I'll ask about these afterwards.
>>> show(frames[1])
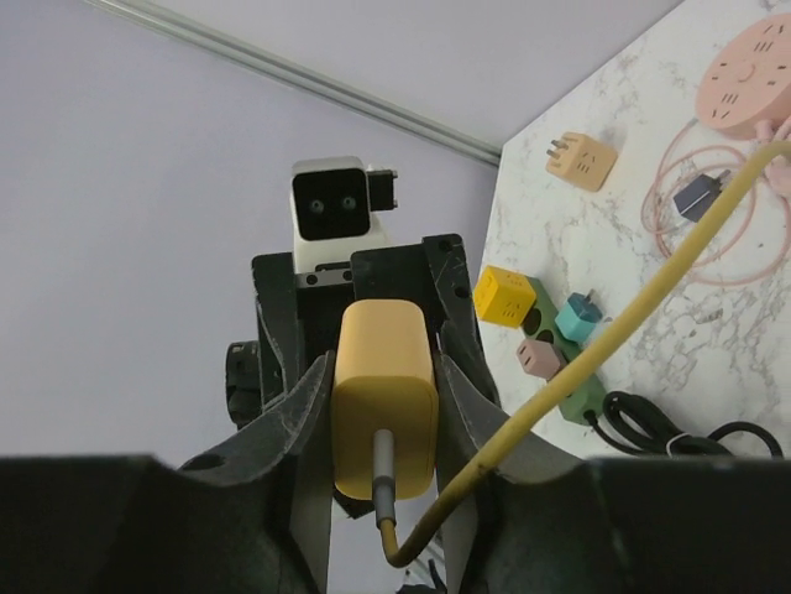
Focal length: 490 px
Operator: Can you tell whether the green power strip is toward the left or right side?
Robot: right
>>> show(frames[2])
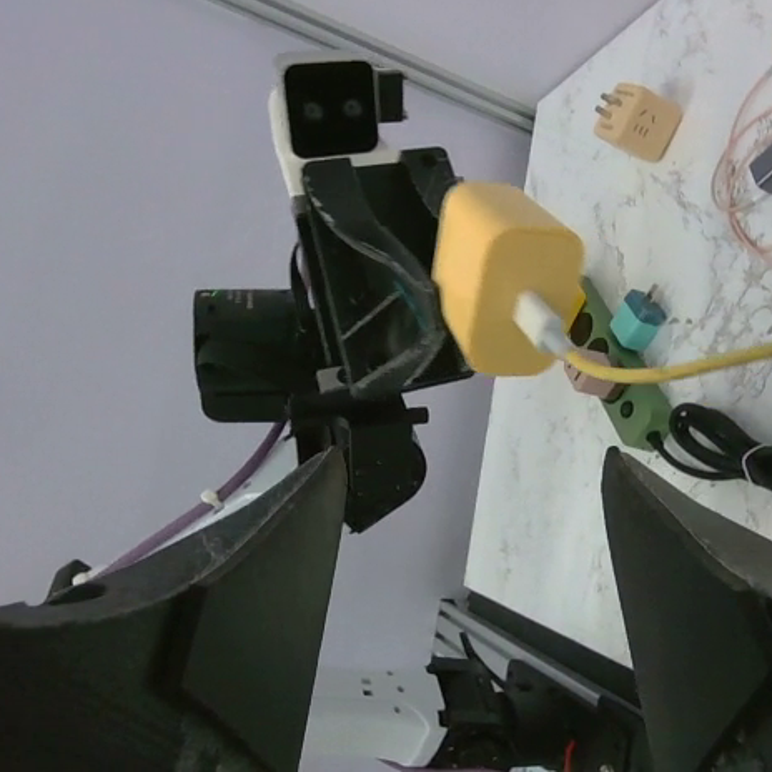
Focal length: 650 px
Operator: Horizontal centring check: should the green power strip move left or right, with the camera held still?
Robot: left
